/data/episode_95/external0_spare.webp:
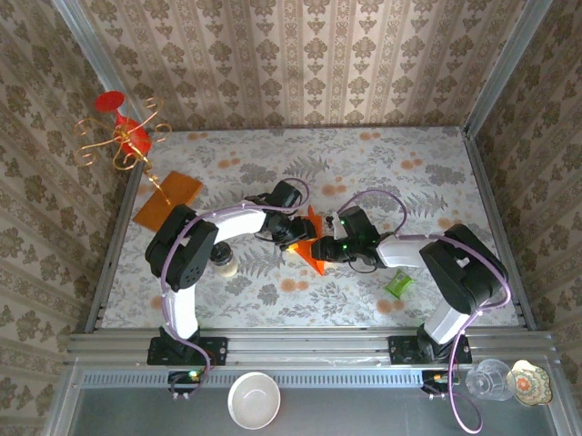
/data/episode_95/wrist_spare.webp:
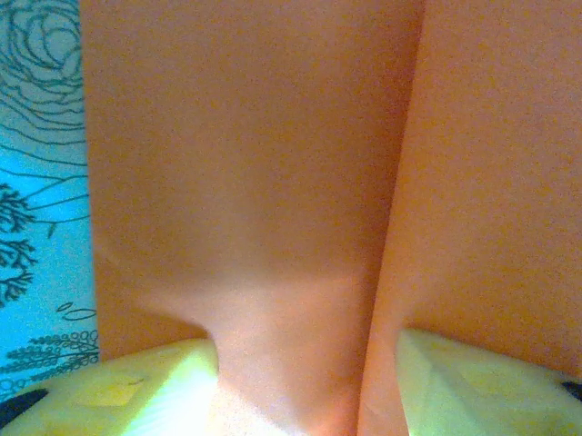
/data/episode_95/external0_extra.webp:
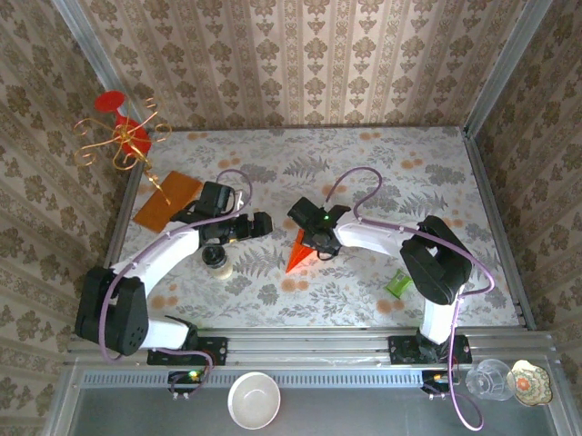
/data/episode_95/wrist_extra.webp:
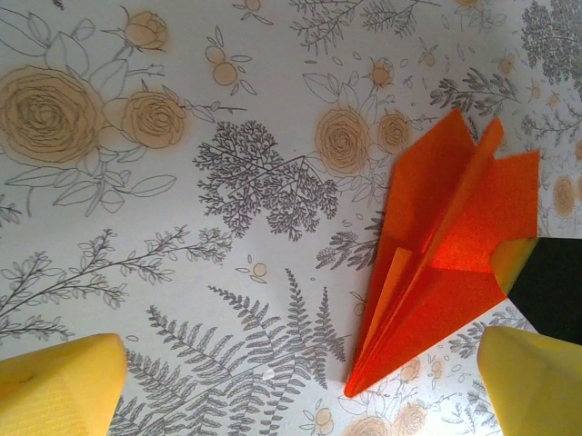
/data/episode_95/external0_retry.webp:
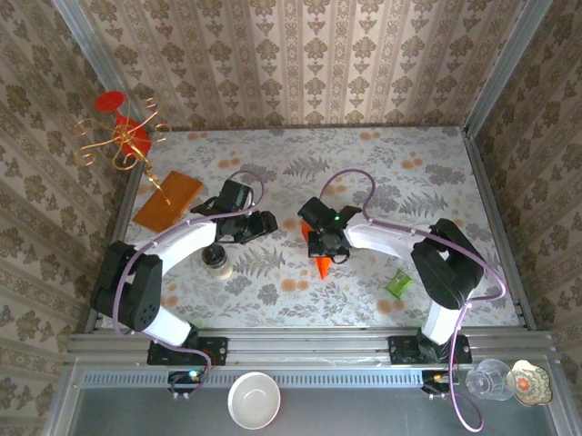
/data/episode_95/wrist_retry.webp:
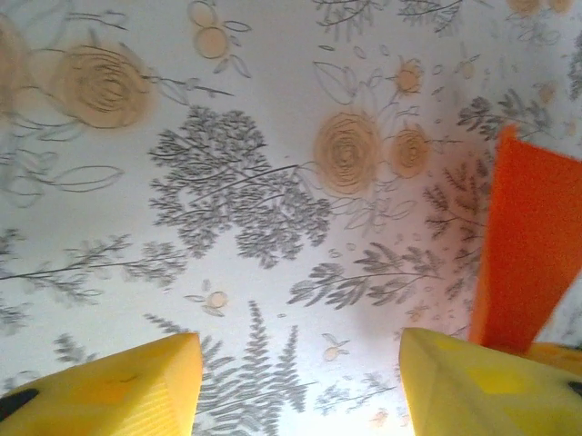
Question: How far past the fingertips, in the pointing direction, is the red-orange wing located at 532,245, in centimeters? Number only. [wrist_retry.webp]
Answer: 7.3

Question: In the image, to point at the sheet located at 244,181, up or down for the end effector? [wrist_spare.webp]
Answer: up

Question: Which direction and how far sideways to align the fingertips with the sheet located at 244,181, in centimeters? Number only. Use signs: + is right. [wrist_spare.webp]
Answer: -1.2

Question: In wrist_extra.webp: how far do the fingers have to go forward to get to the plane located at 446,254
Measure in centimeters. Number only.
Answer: 13.7

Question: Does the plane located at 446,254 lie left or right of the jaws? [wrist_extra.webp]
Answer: right

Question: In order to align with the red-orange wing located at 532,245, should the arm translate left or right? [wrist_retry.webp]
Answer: right

